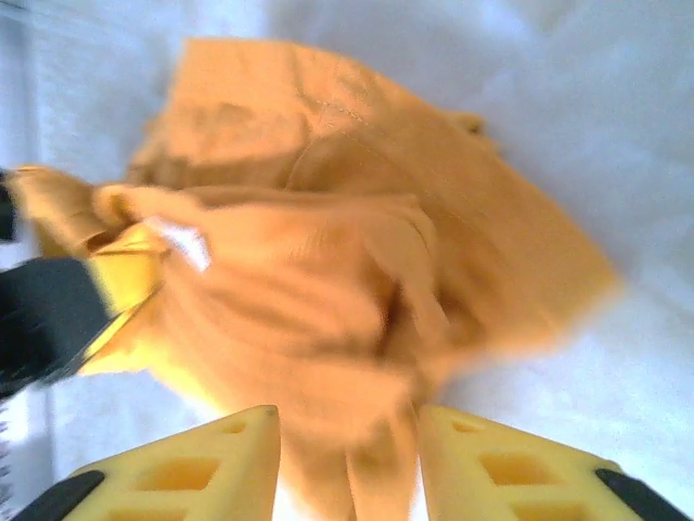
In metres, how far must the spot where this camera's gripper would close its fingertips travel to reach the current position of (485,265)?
0.067

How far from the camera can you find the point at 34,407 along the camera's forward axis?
0.585 metres

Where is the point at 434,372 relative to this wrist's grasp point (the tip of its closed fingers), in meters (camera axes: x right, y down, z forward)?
(0.027, -0.001, 0.044)

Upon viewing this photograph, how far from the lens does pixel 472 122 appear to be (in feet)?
0.477

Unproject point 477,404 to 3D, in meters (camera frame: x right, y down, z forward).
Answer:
(0.046, 0.050, 0.151)

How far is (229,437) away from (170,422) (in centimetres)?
27.6

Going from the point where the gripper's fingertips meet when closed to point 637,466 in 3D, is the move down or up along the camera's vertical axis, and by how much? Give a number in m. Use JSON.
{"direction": "down", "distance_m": 0.022}

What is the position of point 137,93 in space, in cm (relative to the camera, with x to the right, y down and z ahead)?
(-16.1, -13.1, 32.4)

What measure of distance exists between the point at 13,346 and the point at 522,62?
0.260 meters

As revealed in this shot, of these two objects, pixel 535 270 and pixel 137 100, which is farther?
pixel 137 100

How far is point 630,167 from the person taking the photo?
11.8 cm

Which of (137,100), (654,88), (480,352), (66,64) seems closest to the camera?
(654,88)

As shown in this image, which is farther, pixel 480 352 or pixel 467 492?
pixel 480 352

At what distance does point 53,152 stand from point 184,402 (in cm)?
36.3

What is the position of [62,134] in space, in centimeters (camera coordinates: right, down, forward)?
(-30.7, -14.1, 45.5)

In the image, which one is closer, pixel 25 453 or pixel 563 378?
pixel 563 378

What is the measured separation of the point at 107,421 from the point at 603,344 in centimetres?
43.2

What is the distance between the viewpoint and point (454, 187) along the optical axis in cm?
13.5

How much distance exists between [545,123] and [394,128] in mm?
48

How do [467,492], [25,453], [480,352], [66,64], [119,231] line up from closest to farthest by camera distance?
[467,492] → [480,352] → [119,231] → [66,64] → [25,453]

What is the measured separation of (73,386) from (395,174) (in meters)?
0.491

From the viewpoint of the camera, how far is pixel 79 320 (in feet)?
0.717

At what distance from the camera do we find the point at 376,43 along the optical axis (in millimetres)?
173

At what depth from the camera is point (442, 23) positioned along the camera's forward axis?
153mm

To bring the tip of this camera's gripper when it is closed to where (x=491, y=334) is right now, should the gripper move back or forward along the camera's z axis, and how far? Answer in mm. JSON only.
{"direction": "forward", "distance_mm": 44}

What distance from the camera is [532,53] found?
0.133 meters

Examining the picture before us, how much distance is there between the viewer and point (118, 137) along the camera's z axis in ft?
1.157
